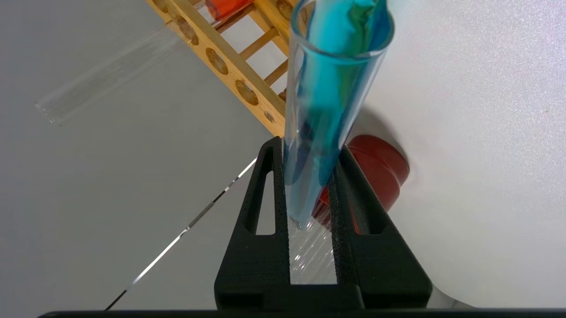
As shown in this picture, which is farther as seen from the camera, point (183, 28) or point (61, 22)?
point (61, 22)

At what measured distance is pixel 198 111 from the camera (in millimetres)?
401

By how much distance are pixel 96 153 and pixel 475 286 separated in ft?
1.717

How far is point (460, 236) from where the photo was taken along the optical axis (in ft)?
1.023

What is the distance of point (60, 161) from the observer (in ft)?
1.132

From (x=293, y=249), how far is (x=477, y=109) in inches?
12.17

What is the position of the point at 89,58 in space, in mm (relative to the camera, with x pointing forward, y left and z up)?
(365, 246, 128)

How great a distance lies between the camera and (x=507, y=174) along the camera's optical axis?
0.208 m

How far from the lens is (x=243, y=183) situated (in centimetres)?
41.2

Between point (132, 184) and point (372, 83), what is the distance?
0.313 metres

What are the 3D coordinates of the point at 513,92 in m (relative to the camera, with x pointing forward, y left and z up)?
(0.164, -0.136, 0.037)

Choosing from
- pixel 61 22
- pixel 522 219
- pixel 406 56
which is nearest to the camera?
pixel 406 56

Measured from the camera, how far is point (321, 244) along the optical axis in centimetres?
43.5

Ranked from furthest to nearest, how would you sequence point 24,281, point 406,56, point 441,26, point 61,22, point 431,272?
point 431,272
point 61,22
point 24,281
point 406,56
point 441,26

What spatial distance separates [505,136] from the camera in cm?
18.8

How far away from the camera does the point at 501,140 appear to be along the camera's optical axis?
0.191m

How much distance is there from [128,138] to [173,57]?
0.128 metres

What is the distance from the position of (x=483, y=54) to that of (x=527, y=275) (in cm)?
24.8

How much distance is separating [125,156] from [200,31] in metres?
0.249

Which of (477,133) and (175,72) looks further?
(175,72)

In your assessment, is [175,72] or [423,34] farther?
[175,72]

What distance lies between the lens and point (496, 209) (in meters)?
0.242

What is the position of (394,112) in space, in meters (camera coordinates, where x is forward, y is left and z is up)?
(0.244, -0.098, 0.038)
